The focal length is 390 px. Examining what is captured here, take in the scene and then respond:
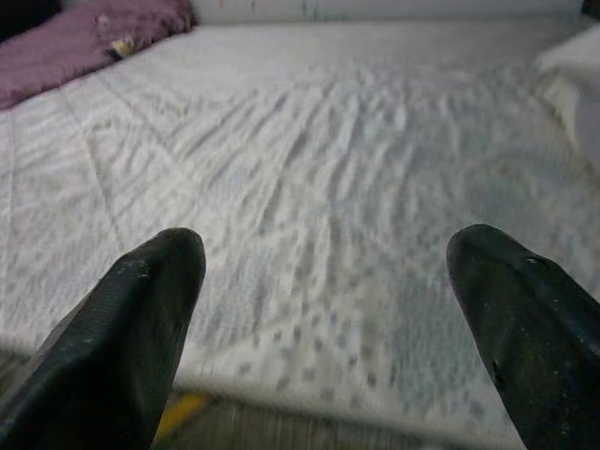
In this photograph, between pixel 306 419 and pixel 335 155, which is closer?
pixel 306 419

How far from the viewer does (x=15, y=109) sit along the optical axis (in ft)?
2.46

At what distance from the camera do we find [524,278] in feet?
0.23

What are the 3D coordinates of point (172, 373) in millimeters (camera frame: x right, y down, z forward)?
(-28, 32, 84)

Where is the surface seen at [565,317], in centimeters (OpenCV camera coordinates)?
(4.2, 1.5, 6.0)

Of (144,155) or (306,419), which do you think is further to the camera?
(144,155)

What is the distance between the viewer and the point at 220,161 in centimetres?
49.9

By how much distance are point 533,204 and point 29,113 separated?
842 mm

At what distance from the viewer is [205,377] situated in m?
0.25

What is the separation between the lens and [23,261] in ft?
1.18

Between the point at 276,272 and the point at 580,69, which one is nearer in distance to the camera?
the point at 276,272

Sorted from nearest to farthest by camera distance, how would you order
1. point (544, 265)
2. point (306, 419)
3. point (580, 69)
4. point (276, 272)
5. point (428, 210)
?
point (544, 265) < point (306, 419) < point (276, 272) < point (428, 210) < point (580, 69)

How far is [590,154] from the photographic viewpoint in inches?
17.10

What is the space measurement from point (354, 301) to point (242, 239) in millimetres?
126

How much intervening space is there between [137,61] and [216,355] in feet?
3.25

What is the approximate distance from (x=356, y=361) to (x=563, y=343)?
202 millimetres

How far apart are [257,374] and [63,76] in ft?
3.10

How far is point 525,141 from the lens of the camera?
49.7 cm

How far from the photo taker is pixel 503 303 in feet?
0.25

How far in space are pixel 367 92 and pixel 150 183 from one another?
1.357 feet

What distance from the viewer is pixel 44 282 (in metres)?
0.34

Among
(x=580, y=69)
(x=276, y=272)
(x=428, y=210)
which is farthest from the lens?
(x=580, y=69)

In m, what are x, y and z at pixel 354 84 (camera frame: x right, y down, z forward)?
(0.102, -0.266, 0.728)
